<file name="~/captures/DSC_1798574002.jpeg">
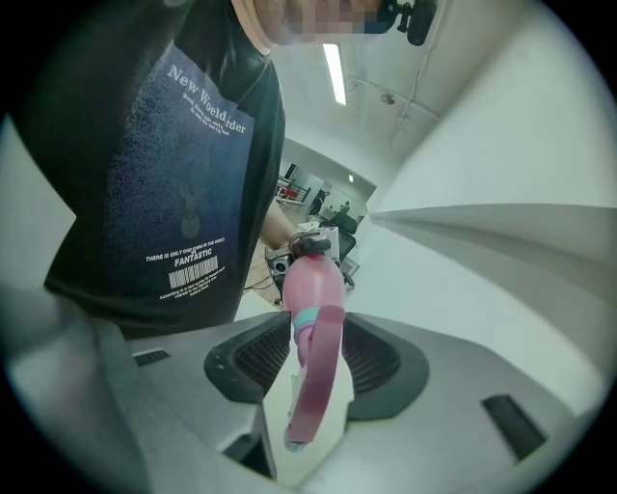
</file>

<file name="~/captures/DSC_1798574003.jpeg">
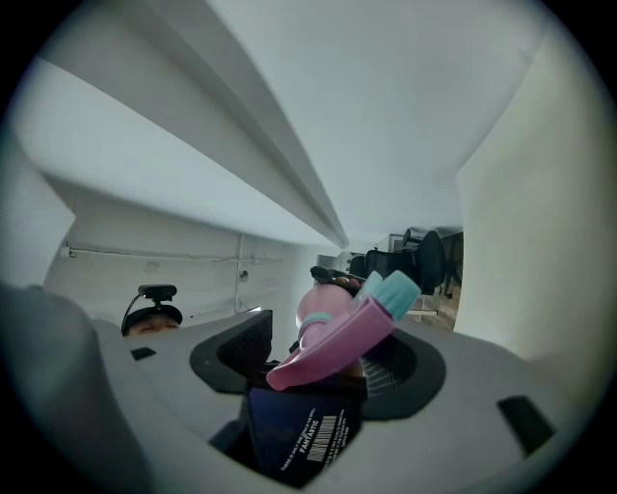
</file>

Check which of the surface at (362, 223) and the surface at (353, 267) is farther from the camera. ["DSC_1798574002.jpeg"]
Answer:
surface at (362, 223)
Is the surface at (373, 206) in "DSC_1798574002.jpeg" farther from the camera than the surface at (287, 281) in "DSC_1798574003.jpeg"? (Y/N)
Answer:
N
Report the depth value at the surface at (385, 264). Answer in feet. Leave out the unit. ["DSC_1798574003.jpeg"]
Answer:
5.2
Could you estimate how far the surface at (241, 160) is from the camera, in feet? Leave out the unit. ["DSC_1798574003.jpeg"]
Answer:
1.4
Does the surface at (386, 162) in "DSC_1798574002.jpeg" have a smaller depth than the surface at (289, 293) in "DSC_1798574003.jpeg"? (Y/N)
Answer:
Y
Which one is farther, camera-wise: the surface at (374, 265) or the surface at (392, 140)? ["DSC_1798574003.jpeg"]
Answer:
surface at (374, 265)
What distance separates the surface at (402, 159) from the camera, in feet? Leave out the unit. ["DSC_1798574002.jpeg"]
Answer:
9.5
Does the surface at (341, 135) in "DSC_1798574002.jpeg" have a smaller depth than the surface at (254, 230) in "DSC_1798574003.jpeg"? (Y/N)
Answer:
N
